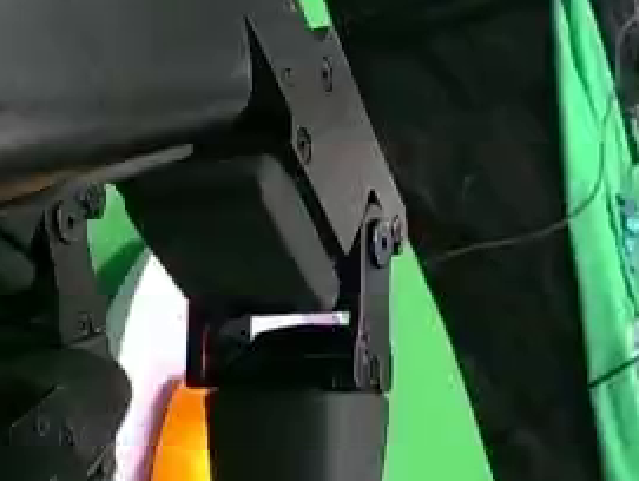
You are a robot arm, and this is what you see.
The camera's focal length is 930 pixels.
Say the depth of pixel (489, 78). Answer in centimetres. 90.4 centimetres
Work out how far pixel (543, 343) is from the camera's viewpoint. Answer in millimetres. 973 millimetres
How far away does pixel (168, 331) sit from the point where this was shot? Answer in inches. 12.2 inches
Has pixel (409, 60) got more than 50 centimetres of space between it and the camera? yes
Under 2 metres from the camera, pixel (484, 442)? yes
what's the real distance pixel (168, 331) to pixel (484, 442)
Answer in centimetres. 78.9 centimetres
